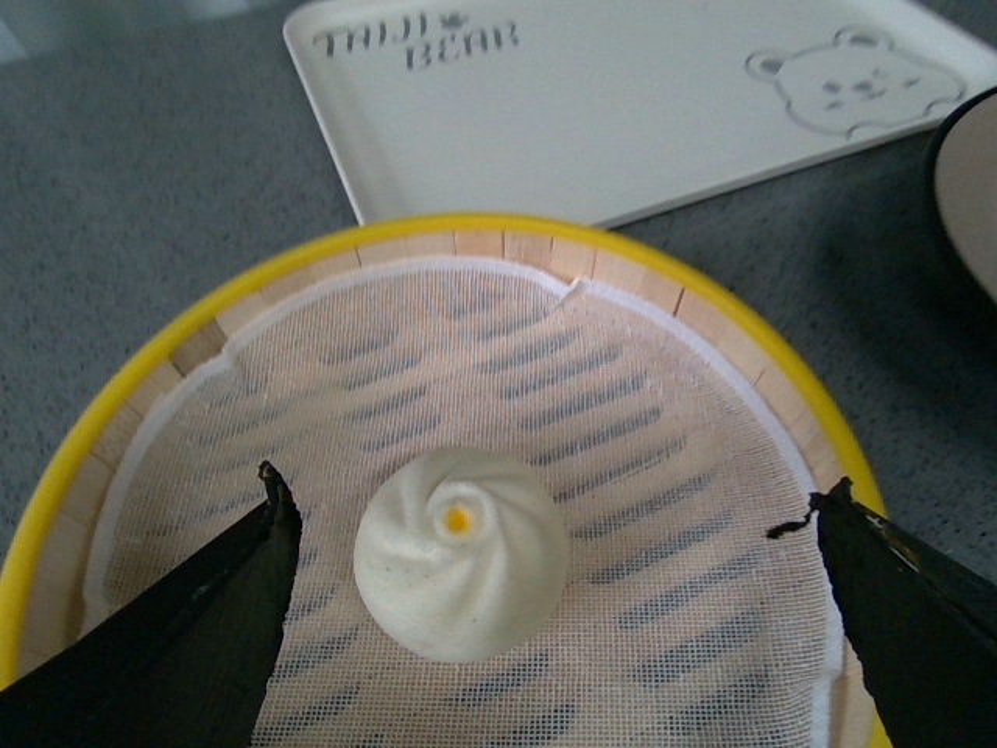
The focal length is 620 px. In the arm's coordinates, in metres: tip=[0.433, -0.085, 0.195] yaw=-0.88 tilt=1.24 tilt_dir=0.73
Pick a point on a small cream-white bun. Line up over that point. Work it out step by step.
Small cream-white bun: at (461, 552)
Going straight down, the gripper lands at: (553, 668)
Error right in the picture ~ -0.020 m
Error up in the picture ~ 0.015 m
Picture right, in the arm's axes = (cos(yaw), sin(yaw)) = (cos(-0.88), sin(-0.88)) = (0.637, -0.771)
Picture up, in the arm's axes = (-sin(yaw), cos(yaw)) = (0.771, 0.637)
Move = error right * picture right + error up * picture up = -0.020 * (0.637, -0.771) + 0.015 * (0.771, 0.637) = (-0.001, 0.025) m
New position = tip + move = (0.433, -0.085) + (-0.001, 0.025) = (0.432, -0.060) m
Length of the move = sqrt((-0.001)**2 + 0.025**2) = 0.025 m
Lined up to begin with (within 0.02 m)? 0.025 >= 0.02, so no
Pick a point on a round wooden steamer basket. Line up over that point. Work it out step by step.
Round wooden steamer basket: at (47, 560)
Going straight down, the gripper lands at: (553, 668)
Error right in the picture ~ -0.123 m
Error up in the picture ~ 0.015 m
Picture right, in the arm's axes = (cos(yaw), sin(yaw)) = (cos(-0.88), sin(-0.88)) = (0.637, -0.771)
Picture up, in the arm's axes = (-sin(yaw), cos(yaw)) = (0.771, 0.637)
Move = error right * picture right + error up * picture up = -0.123 * (0.637, -0.771) + 0.015 * (0.771, 0.637) = (-0.067, 0.104) m
New position = tip + move = (0.433, -0.085) + (-0.067, 0.104) = (0.366, 0.019) m
Length of the move = sqrt((-0.067)**2 + 0.104**2) = 0.124 m
Lined up to begin with (within 0.02 m)? 0.124 >= 0.02, so no
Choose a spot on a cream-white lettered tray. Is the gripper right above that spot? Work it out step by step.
Cream-white lettered tray: at (600, 112)
Going straight down, the gripper lands at: (553, 668)
Error right in the picture ~ 0.042 m
Error up in the picture ~ 0.304 m
Picture right, in the arm's axes = (cos(yaw), sin(yaw)) = (cos(-0.88), sin(-0.88)) = (0.637, -0.771)
Picture up, in the arm's axes = (-sin(yaw), cos(yaw)) = (0.771, 0.637)
Move = error right * picture right + error up * picture up = 0.042 * (0.637, -0.771) + 0.304 * (0.771, 0.637) = (0.261, 0.161) m
New position = tip + move = (0.433, -0.085) + (0.261, 0.161) = (0.694, 0.076) m
Length of the move = sqrt(0.261**2 + 0.161**2) = 0.307 m
Lined up (within 0.02 m)? 0.307 >= 0.02, so no
